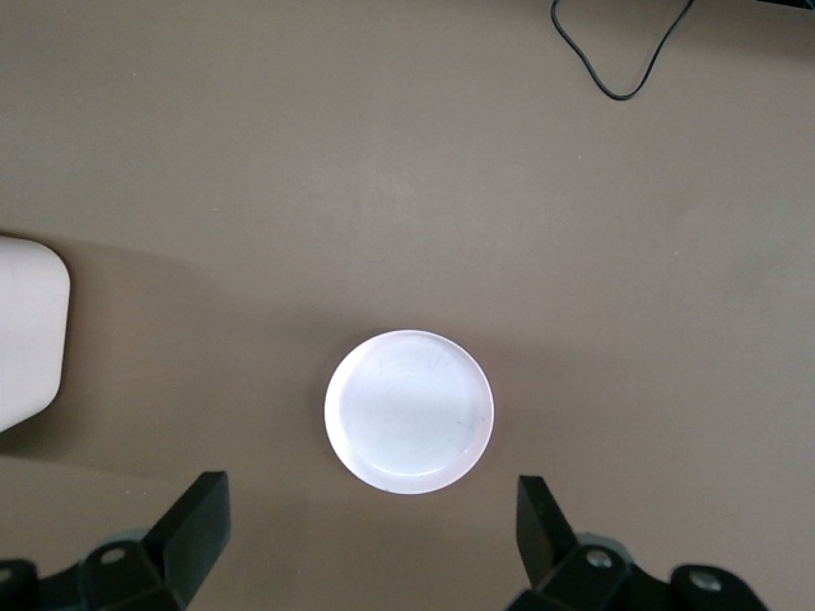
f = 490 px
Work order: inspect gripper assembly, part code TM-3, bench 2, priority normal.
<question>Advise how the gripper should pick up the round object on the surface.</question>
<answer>Grip it gently by its rim and keep it level while lifting.</answer>
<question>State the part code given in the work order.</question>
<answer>TM-3</answer>
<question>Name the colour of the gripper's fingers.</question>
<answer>Black</answer>
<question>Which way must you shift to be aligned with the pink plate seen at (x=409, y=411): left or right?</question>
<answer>Right</answer>
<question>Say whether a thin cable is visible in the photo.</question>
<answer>Yes, a thin cable is visible near the top.</answer>
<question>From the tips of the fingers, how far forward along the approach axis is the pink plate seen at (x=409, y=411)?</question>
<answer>15.0 in</answer>
